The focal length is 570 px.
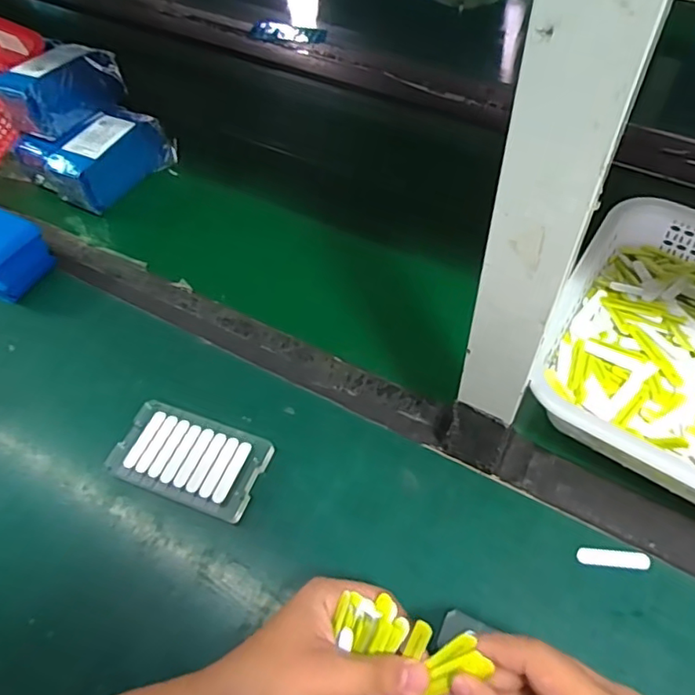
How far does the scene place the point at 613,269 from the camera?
1.685 ft

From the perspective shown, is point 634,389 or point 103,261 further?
point 103,261

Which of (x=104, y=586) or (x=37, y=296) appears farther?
(x=37, y=296)

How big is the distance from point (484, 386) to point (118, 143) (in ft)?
1.739

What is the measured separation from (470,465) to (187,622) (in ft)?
0.772

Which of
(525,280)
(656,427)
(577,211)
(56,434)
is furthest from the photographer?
(56,434)

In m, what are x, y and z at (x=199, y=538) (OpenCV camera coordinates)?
(-0.112, 0.146, 0.459)

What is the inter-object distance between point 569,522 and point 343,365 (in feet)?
0.762

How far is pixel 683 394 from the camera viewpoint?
420 millimetres

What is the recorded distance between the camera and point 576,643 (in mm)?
395

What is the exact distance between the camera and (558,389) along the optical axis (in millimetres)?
441

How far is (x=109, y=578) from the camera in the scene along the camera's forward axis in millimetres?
449

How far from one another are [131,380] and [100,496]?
10.9 centimetres

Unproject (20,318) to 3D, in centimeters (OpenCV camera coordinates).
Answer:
(-33.2, -3.1, 60.9)

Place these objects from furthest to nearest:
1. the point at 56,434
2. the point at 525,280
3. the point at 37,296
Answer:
the point at 37,296 > the point at 56,434 > the point at 525,280

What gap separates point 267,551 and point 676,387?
0.338 meters

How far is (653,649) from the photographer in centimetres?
38.6

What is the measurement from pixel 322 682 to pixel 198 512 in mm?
179

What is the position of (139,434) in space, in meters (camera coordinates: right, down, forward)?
(-0.175, 0.072, 0.504)

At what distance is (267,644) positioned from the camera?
1.136ft

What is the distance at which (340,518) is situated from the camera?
17.82 inches

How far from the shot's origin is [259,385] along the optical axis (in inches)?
20.84

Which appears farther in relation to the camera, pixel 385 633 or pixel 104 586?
pixel 104 586
